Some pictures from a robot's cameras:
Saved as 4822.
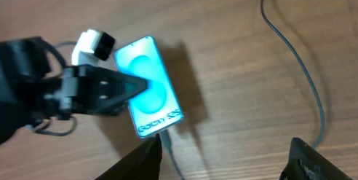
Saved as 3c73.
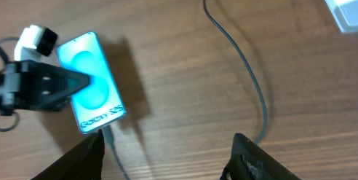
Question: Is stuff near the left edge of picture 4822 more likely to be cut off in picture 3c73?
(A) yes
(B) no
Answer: (A)

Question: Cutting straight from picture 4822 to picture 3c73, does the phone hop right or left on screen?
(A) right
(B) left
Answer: (B)

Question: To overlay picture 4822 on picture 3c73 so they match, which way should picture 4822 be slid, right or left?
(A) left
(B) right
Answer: (A)

